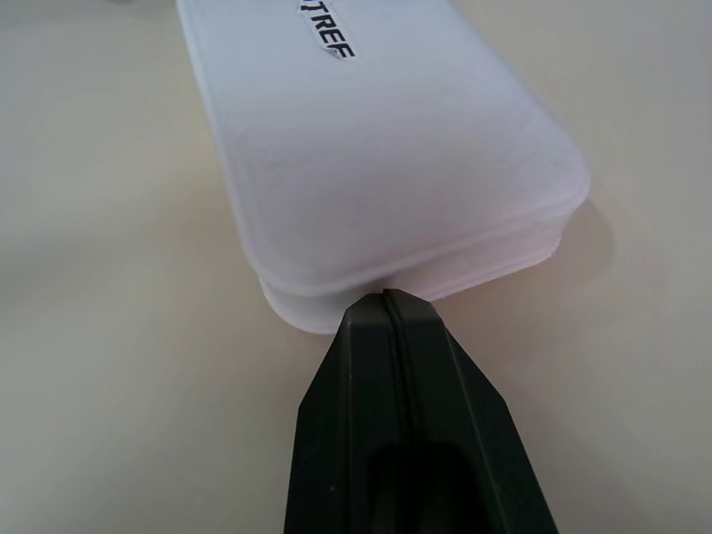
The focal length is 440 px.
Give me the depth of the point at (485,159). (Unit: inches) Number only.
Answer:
3.9
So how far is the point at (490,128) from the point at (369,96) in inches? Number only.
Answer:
1.2
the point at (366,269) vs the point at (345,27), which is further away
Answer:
point at (345,27)
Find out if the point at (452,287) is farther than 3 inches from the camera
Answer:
yes
